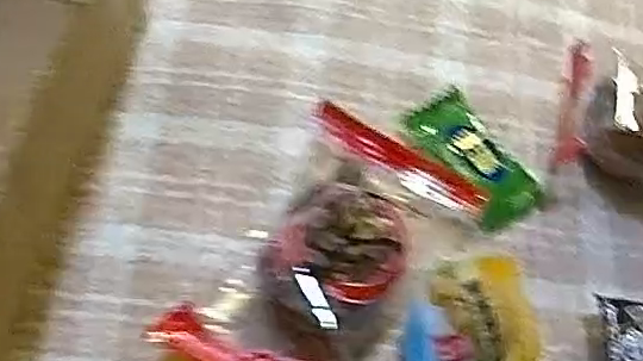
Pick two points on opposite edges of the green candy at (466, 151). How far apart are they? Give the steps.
Physical span ≈ 4.8 cm
Endpoints: (426, 102), (520, 217)
Apparent span = √((520 - 426)² + (217 - 102)²) = 149 px
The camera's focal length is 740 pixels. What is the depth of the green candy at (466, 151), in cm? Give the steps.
Depth = focal length × physical span / apparent span = 740 × 4.8 / 149 = 23.8 cm
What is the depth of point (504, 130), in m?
0.240
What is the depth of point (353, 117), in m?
0.226
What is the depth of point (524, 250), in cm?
22.5
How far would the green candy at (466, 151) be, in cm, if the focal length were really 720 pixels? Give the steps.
Depth = focal length × physical span / apparent span = 720 × 4.8 / 149 = 23.2 cm
